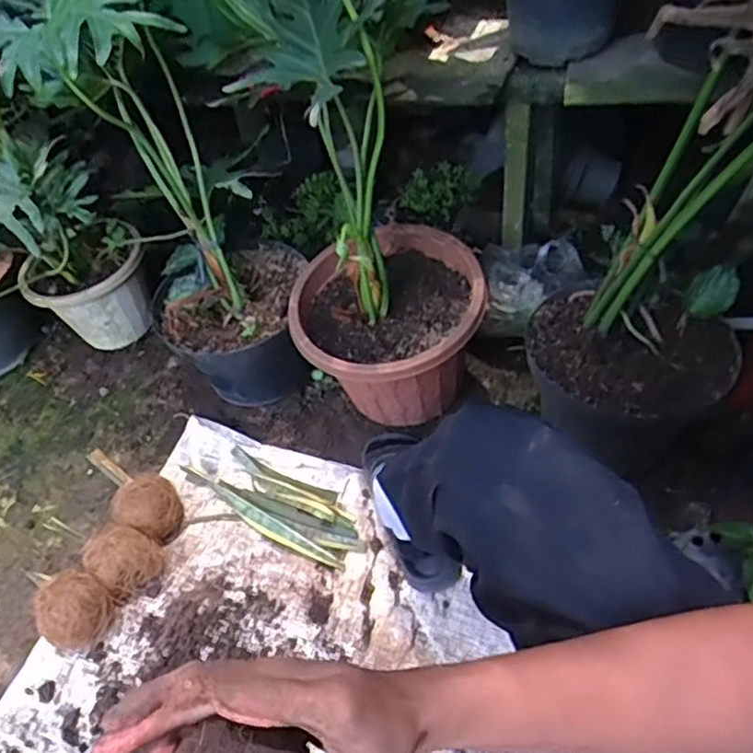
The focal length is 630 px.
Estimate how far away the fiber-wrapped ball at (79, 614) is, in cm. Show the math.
Edge pixels: (33, 608), (115, 608)
Physical span ≈ 11.5 cm
Span in the image = 115 − 33 = 82 px
Distance = focal length × physical span / span in the image = 630 × 11.5 / 82 = 88.4 cm
